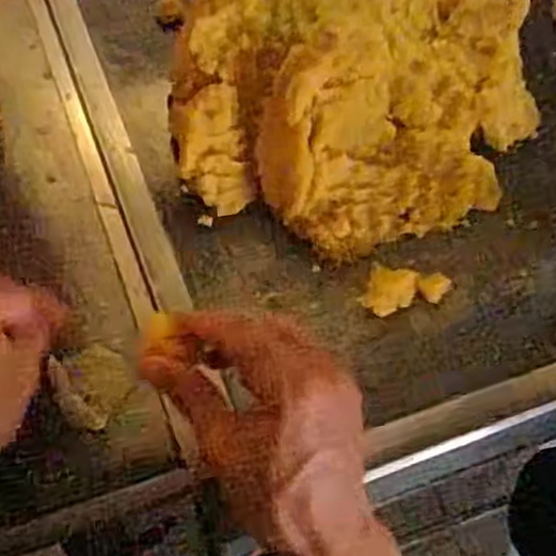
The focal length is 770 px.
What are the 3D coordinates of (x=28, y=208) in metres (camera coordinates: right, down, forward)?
(-0.172, -0.048, 0.524)

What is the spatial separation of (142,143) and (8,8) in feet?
0.592

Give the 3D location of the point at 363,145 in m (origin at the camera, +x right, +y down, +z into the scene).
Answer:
(0.060, -0.093, 0.537)

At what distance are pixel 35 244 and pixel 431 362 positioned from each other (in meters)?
0.273

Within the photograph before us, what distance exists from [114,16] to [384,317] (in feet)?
1.133

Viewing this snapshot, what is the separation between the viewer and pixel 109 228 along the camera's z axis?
0.525 m

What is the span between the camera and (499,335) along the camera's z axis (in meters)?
0.517

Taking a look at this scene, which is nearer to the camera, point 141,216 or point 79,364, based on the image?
point 79,364

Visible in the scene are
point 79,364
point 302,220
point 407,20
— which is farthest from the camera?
point 407,20

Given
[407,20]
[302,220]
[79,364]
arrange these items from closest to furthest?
[79,364]
[302,220]
[407,20]

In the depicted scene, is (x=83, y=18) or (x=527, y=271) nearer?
(x=527, y=271)

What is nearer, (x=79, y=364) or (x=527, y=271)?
(x=79, y=364)

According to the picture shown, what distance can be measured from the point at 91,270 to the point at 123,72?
18.3cm

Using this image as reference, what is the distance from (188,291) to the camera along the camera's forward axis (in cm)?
50.2

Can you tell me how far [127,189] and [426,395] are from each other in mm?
247

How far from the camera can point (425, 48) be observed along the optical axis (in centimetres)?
57.8

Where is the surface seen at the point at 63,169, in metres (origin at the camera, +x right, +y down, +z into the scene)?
(-0.154, -0.078, 0.545)

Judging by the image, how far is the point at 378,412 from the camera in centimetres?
49.4

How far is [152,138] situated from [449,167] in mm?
219

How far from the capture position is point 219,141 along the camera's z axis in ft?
1.726

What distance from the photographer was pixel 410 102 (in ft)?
1.817

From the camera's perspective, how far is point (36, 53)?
59.6 centimetres

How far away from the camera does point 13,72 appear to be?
0.581m
